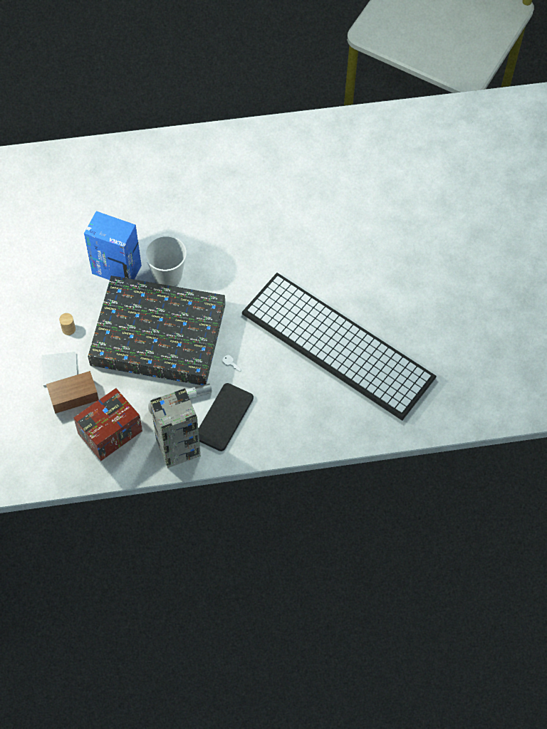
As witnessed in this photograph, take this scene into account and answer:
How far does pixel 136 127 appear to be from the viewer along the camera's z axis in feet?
14.565

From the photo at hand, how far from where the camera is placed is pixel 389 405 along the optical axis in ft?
9.671

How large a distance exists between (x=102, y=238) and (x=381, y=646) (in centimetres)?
140.8

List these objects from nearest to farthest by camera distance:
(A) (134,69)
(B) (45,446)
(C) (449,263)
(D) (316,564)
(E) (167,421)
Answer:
1. (E) (167,421)
2. (B) (45,446)
3. (C) (449,263)
4. (D) (316,564)
5. (A) (134,69)

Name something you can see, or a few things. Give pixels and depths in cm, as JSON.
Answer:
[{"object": "battery", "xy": [199, 391], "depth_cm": 295.2}, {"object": "box", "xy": [176, 428], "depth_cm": 273.7}]

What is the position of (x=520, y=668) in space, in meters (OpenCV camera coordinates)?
(0.654, 0.805, 3.638)

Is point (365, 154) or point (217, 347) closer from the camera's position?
point (217, 347)

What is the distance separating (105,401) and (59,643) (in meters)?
1.051

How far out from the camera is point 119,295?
9.937ft

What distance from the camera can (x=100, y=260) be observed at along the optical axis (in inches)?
119.42

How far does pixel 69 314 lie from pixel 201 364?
31.7 cm

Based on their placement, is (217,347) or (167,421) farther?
(217,347)

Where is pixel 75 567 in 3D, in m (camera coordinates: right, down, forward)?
(-0.540, 0.555, 3.751)

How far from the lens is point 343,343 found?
3.013 metres

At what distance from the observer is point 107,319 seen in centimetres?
300.1

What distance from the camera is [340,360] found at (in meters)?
2.993

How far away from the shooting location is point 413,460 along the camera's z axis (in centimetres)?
391.0

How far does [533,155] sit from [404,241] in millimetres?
402
